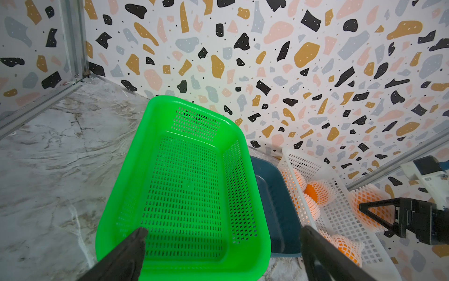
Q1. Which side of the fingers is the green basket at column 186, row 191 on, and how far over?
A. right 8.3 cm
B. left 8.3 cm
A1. B

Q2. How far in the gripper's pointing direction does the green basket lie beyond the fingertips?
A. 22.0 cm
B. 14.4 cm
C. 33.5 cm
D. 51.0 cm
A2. A

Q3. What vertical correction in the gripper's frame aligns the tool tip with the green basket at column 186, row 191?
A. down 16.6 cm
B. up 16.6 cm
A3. A

